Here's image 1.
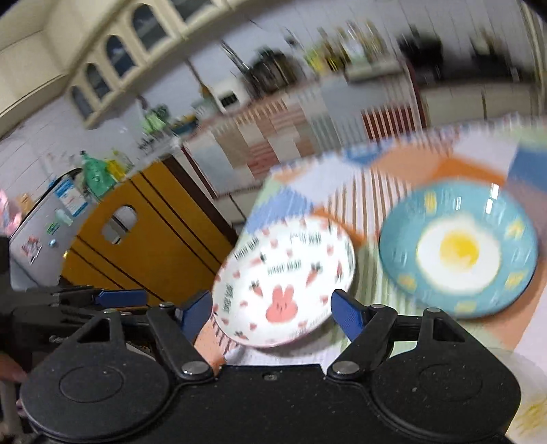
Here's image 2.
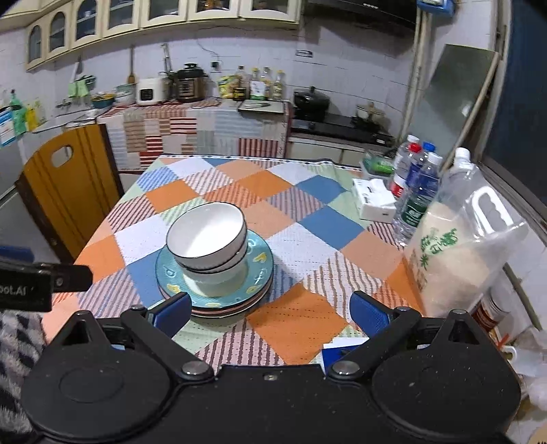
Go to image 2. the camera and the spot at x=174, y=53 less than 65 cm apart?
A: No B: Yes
A
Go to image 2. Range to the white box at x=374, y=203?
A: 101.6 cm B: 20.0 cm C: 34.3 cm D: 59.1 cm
D
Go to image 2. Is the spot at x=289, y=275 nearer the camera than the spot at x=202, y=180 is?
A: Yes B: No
A
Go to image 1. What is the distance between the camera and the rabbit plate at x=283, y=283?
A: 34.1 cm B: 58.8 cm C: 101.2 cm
A
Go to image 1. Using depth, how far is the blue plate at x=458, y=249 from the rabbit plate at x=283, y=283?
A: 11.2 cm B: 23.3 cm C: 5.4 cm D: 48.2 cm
B
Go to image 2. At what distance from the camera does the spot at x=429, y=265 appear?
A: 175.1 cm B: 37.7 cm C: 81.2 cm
B
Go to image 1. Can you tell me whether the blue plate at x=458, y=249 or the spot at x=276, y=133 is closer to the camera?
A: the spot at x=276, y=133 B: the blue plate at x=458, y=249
B
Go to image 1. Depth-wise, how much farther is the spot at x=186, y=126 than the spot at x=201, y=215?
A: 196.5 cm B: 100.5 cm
B
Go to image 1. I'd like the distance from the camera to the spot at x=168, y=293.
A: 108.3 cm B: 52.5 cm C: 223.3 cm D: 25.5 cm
B
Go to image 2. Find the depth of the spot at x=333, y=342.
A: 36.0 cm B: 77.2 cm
A
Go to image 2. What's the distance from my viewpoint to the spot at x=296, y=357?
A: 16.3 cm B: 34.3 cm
B
